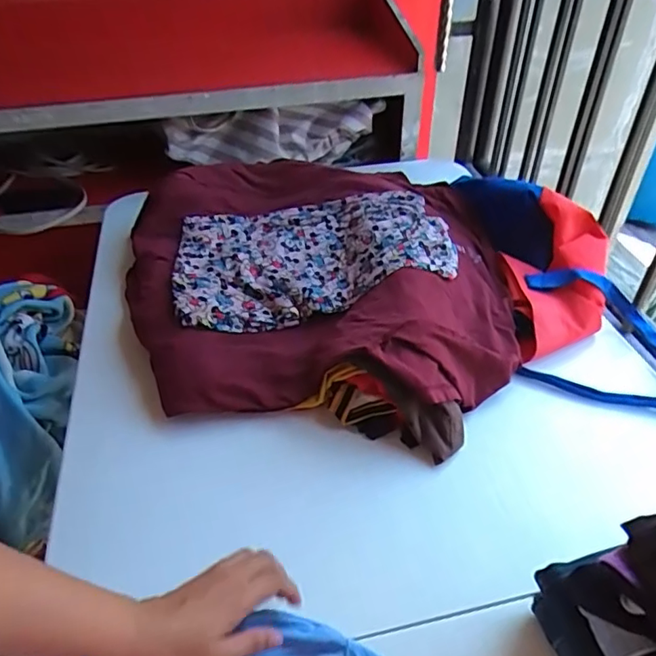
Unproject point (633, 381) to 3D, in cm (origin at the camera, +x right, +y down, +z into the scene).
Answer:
(41.6, 7.3, 73.9)

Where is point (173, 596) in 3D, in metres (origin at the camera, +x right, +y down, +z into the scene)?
(-0.123, 0.214, 0.432)

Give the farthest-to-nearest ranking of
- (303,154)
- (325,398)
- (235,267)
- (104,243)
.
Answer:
(303,154), (104,243), (235,267), (325,398)

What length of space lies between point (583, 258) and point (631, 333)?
0.423 ft

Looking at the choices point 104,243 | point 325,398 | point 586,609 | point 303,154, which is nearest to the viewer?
point 586,609

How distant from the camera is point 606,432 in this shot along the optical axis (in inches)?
26.64

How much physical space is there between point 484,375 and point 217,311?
0.348 m

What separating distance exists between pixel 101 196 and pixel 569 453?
43.58 inches

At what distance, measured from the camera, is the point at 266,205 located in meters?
0.938

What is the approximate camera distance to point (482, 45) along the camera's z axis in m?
1.073

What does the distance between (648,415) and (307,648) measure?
48.4 centimetres

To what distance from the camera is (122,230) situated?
1014 millimetres

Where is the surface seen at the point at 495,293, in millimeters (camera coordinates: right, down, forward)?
(240, -50, 779)

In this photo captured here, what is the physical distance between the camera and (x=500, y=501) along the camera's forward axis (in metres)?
0.716

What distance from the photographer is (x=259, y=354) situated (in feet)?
2.255

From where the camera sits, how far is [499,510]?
2.350ft

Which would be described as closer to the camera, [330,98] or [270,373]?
[270,373]

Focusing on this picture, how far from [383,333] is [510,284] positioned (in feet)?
0.863

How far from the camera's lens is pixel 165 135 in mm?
1086

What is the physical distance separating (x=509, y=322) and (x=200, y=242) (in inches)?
18.52

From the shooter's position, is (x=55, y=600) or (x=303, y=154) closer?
(x=55, y=600)

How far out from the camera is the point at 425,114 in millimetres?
1530

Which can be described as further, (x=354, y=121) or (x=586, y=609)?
(x=354, y=121)
